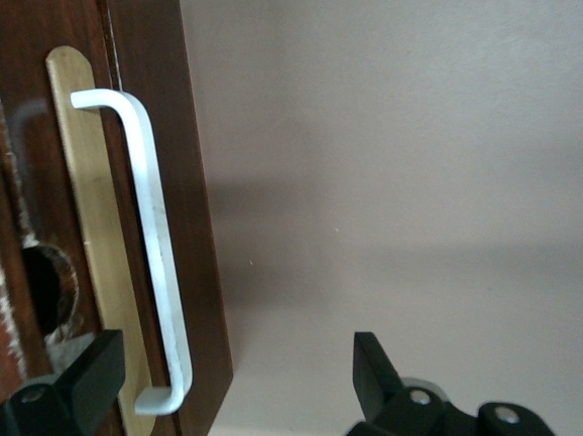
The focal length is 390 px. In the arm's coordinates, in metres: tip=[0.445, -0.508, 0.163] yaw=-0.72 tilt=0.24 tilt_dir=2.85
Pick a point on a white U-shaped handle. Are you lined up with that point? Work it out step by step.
White U-shaped handle: at (155, 400)
Going straight down, the gripper lands at: (296, 240)
Gap right in the picture ~ -0.050 m
Gap up in the picture ~ -0.043 m
Picture right, in the arm's axes = (cos(yaw), sin(yaw)) = (cos(-0.72), sin(-0.72)) = (0.752, -0.659)
Picture up, in the arm's axes = (-sin(yaw), cos(yaw)) = (0.659, 0.752)
Move = gap right * picture right + gap up * picture up = -0.050 * (0.752, -0.659) + (-0.043) * (0.659, 0.752) = (-0.066, 0.001) m
Target = tip + move = (0.445, -0.508) + (-0.066, 0.001) = (0.379, -0.507) m
Distance to move = sqrt((-0.066)**2 + 0.001**2) = 0.066 m
Lined up (within 0.02 m)? 0.066 >= 0.02, so no
